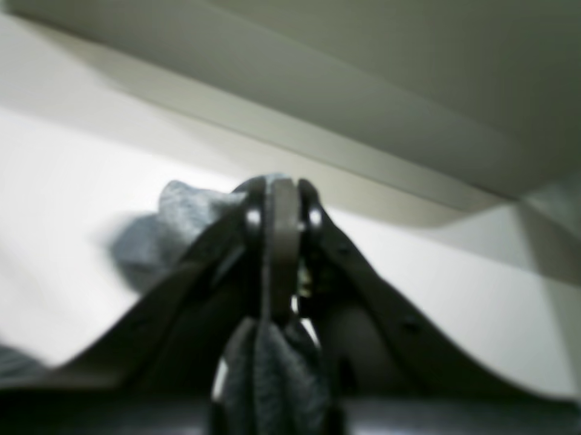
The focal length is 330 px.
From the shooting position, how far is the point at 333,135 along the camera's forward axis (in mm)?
468

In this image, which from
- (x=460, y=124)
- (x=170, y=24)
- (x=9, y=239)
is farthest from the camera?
(x=460, y=124)

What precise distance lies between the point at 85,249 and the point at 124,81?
21.0 cm

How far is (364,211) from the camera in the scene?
419 millimetres

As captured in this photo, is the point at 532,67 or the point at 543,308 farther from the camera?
the point at 543,308

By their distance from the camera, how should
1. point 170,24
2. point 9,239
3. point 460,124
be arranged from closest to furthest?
1. point 9,239
2. point 170,24
3. point 460,124

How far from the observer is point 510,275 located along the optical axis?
1.549 feet

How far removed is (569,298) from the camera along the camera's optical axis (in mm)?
503

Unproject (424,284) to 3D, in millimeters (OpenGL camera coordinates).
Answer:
(159, -80, -400)

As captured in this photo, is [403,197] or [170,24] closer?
[170,24]

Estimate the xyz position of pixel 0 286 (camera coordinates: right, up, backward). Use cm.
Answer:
(-22.0, -5.2, -23.6)

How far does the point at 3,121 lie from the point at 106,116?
0.295ft

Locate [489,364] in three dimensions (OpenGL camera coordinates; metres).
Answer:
(0.227, -0.168, -0.383)

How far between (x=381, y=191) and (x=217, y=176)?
0.223m

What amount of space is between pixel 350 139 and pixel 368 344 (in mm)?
441

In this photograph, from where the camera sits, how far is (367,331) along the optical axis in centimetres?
6.7

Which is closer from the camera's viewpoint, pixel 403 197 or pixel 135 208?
pixel 135 208

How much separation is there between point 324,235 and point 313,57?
0.334 meters

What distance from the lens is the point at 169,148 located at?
13.92 inches

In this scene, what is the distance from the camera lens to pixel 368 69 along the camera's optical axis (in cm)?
38.0

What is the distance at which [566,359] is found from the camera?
43.8 centimetres

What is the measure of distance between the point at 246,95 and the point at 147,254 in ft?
0.812

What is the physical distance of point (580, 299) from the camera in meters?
0.512
